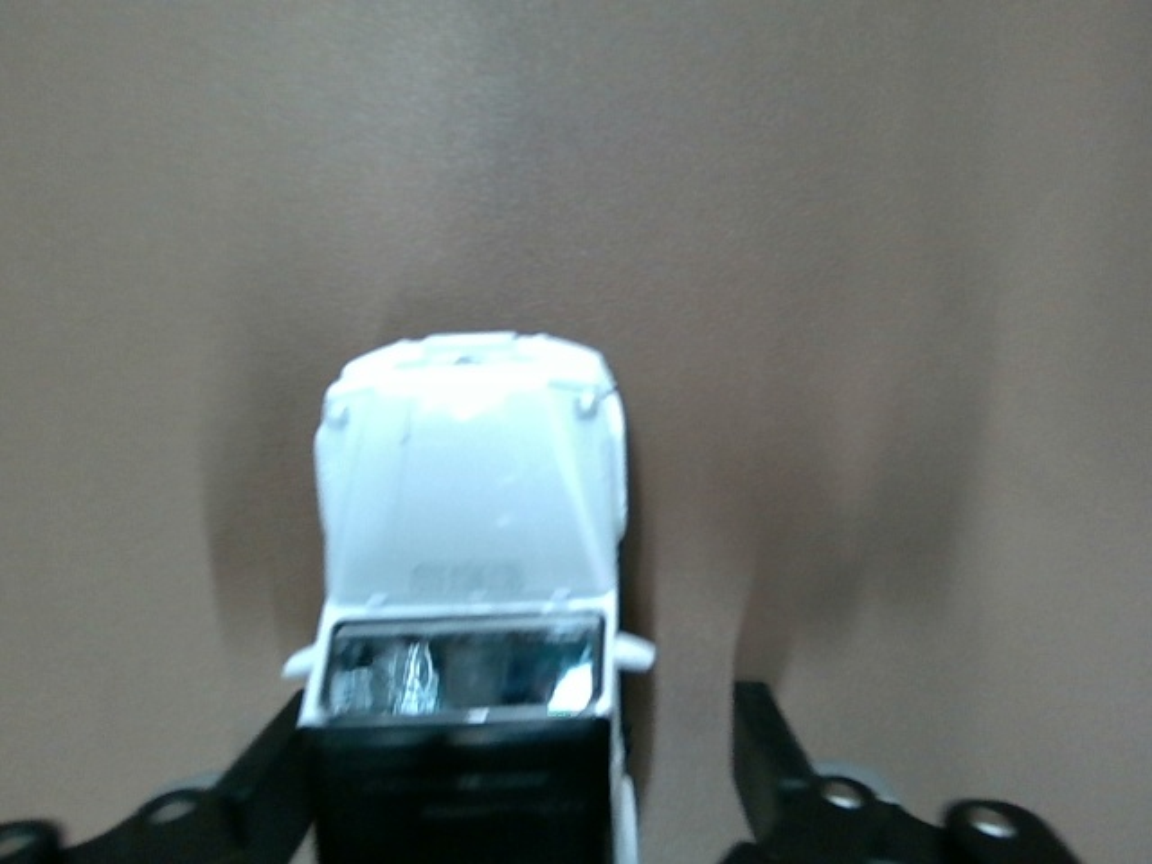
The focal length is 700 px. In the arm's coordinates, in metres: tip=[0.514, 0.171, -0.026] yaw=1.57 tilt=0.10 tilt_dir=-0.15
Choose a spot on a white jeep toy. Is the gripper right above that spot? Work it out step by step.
White jeep toy: pixel (472, 596)
Spot straight below the gripper: (537, 703)
Gap right in the picture ≈ -0.007 m
Gap up in the picture ≈ 0.042 m
Picture right, in the arm's axes = (cos(yaw), sin(yaw)) = (cos(1.57), sin(1.57)) = (0.001, 1.000)
Picture up, in the arm's axes = (-sin(yaw), cos(yaw)) = (-1.000, 0.001)
Move = gap right × picture right + gap up × picture up = -0.007 × (0.001, 1.000) + 0.042 × (-1.000, 0.001) = (-0.042, -0.007) m
Goal = tip + move = (0.514, 0.171) + (-0.042, -0.007) = (0.472, 0.164) m
Distance to move = √((-0.042)² + (-0.007)²) = 0.043 m
Lined up (within 0.02 m)? 0.043 ≥ 0.02, so no
